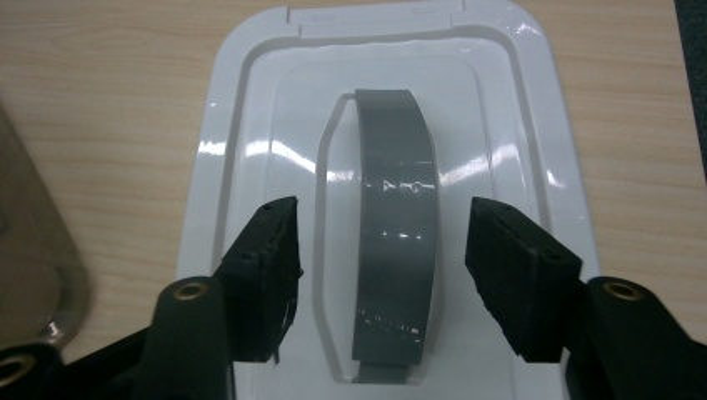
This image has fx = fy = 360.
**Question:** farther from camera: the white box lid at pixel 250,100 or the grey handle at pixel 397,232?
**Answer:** the white box lid

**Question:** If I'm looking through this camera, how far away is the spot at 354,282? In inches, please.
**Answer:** 6.2 in

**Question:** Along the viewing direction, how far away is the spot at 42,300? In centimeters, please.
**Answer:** 16.7 cm

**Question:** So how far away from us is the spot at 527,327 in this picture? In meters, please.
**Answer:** 0.073 m

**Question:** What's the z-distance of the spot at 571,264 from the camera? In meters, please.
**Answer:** 0.067 m

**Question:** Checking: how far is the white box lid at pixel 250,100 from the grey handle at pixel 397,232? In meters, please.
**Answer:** 0.119 m

